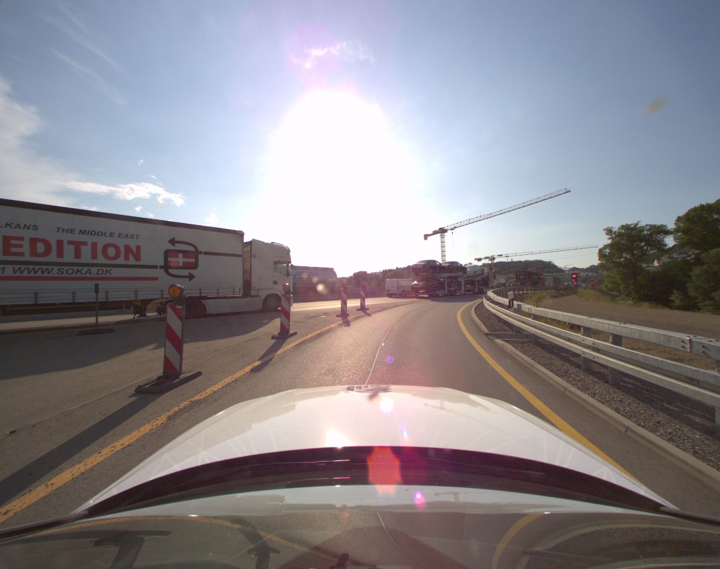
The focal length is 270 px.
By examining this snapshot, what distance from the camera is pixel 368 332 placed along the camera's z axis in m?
8.21

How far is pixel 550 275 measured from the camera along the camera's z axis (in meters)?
75.1

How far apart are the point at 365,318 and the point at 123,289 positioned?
9.14 metres

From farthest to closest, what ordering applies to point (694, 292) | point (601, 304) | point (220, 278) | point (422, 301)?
1. point (694, 292)
2. point (601, 304)
3. point (422, 301)
4. point (220, 278)

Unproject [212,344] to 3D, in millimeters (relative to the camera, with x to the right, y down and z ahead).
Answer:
(-3806, 1505, 6722)

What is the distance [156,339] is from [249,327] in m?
2.61

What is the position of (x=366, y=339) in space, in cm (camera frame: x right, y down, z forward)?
(3, 150, 723)

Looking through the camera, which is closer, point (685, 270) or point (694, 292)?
point (694, 292)

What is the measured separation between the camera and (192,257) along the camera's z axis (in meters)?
11.5

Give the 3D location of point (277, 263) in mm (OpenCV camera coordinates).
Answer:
(-4744, -1046, 14533)

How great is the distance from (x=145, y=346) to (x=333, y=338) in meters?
4.47

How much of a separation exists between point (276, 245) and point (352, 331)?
849 centimetres

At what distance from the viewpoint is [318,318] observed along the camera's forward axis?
11.5 metres

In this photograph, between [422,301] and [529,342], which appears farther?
[422,301]

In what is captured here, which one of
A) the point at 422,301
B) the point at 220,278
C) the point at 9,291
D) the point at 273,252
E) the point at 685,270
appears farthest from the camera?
the point at 685,270

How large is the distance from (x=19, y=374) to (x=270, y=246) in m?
10.6

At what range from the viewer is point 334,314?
1284 cm

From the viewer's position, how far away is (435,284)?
90.5ft

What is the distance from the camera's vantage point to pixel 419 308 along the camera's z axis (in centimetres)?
1560

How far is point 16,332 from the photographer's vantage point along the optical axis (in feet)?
27.6

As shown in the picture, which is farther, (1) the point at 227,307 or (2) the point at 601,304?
(2) the point at 601,304

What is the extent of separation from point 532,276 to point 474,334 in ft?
189

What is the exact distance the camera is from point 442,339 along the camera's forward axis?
727cm
